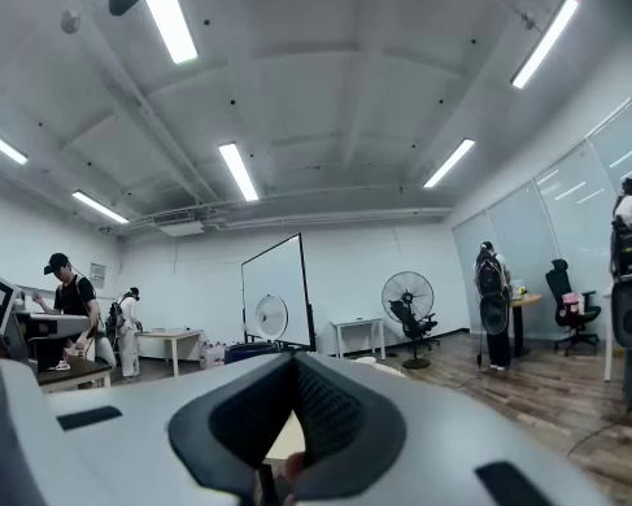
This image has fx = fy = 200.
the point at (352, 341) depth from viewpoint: 360.8 centimetres.
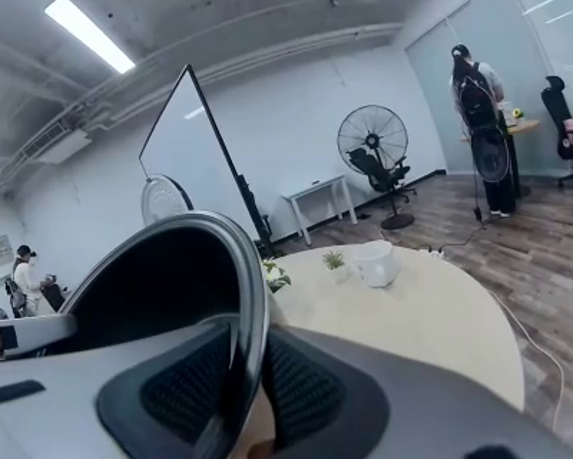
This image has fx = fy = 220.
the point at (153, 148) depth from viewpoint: 129.2 centimetres.
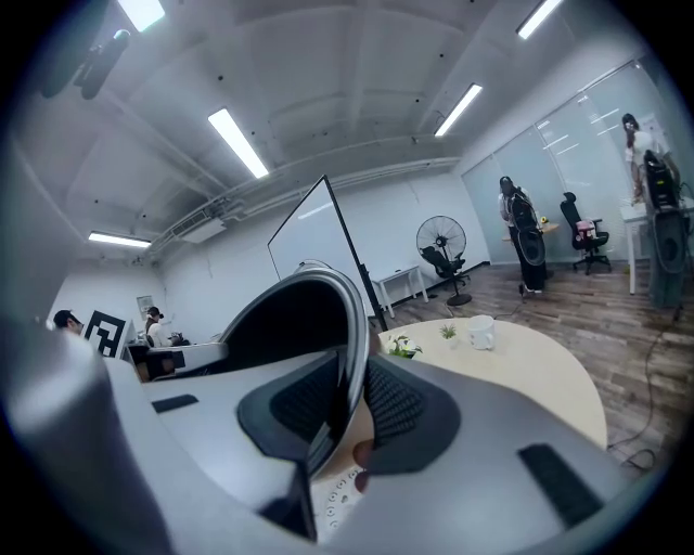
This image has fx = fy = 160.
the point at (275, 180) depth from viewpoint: 275.1 centimetres.
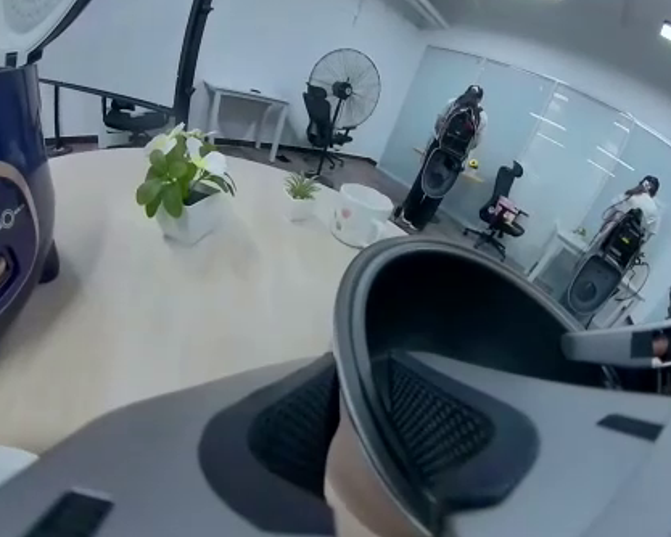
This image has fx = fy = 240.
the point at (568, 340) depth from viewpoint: 14.2 centimetres.
